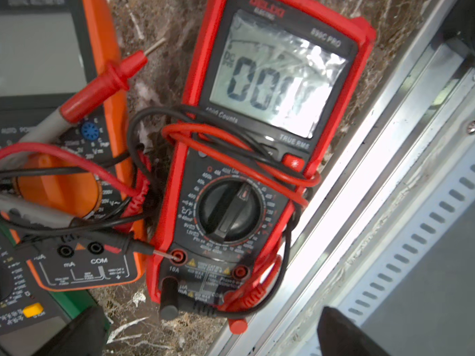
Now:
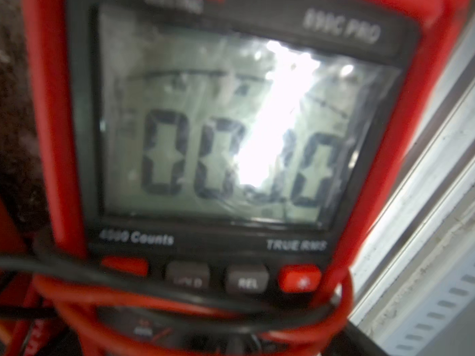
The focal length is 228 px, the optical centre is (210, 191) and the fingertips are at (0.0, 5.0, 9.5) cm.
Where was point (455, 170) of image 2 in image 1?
[403, 148]
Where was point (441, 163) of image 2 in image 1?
[393, 140]
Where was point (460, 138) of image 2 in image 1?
[405, 125]
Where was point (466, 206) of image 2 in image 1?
[411, 175]
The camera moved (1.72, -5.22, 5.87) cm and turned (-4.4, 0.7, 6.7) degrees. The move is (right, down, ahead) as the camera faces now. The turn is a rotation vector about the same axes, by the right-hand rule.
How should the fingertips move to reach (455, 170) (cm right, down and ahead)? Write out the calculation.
Match in image 1: (403, 148)
Lens distortion: small
Without the rotation = (403, 148) rotated by (4.4, -0.7, -6.7) degrees = (395, 108)
Shift in y = 108 - 170 = -62 px
Pixels from centre = 108 - 191 = -83 px
Depth = (focal length · move down - pixels from centre · move ahead) / shift = (228 · (-5.22) - (-83) · 5.87) / (-62) = (-1190.16 - (-487.21)) / (-62) = -702.95 / (-62) = 11.3 cm
Right of the camera = (x - centre x) · depth / focal length = (455 - 210) · 11.3 / 228 = 12.1 cm
Down from the camera = (y - centre y) · depth / focal length = (170 - 191) · 11.3 / 228 = -1.0 cm
From the fingertips = (right, down, depth) - fingertips = (12.1, -1.0, 11.3) - (0.0, 5.0, 9.5) = (12.1, -6.0, 1.8) cm
Between the fingers? no
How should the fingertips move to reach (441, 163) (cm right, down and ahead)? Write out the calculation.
Match in image 1: (393, 140)
Lens distortion: small
Without the rotation = (393, 140) rotated by (4.4, -0.7, -6.7) degrees = (384, 101)
Shift in y = 101 - 163 = -62 px
Pixels from centre = 101 - 191 = -90 px
Depth = (focal length · move down - pixels from centre · move ahead) / shift = (228 · (-5.22) - (-90) · 5.87) / (-62) = (-1190.16 - (-528.3)) / (-62) = -661.86 / (-62) = 10.7 cm
Right of the camera = (x - centre x) · depth / focal length = (441 - 210) · 10.7 / 228 = 10.8 cm
Down from the camera = (y - centre y) · depth / focal length = (163 - 191) · 10.7 / 228 = -1.3 cm
From the fingertips = (right, down, depth) - fingertips = (10.8, -1.3, 10.7) - (0.0, 5.0, 9.5) = (10.8, -6.3, 1.2) cm
Between the fingers? no
